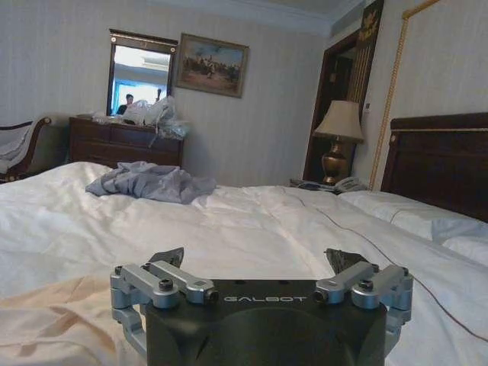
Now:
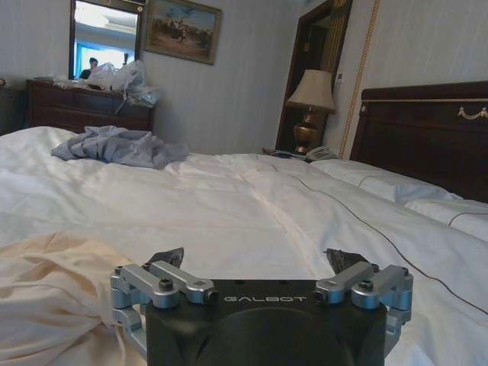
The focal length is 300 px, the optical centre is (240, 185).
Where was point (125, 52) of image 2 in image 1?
[158, 88]
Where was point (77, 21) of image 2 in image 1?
[116, 62]
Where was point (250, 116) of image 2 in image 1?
[277, 146]
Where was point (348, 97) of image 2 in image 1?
[376, 126]
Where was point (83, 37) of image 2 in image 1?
[121, 76]
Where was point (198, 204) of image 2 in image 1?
[223, 243]
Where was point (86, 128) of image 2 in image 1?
[119, 164]
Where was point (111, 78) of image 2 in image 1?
[145, 113]
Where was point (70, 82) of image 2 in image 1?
[107, 118]
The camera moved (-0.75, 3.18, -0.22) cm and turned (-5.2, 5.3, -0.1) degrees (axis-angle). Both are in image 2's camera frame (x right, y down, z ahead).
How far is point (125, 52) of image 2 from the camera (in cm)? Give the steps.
Match in image 1: (158, 88)
Lens distortion: small
With the camera's turn undone = (158, 88) rotated by (5.2, -5.3, 0.1) degrees = (124, 53)
Shift in x = 124 - 125 = -1 px, too small to triangulate
Depth by eye ≈ 330.5 cm
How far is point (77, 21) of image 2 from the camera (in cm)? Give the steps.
Match in image 1: (116, 62)
Lens distortion: small
With the camera's turn undone = (116, 62) rotated by (5.2, -5.3, 0.1) degrees = (76, 22)
Shift in x = 76 - 77 = -1 px, too small to triangulate
Depth by eye ≈ 311.9 cm
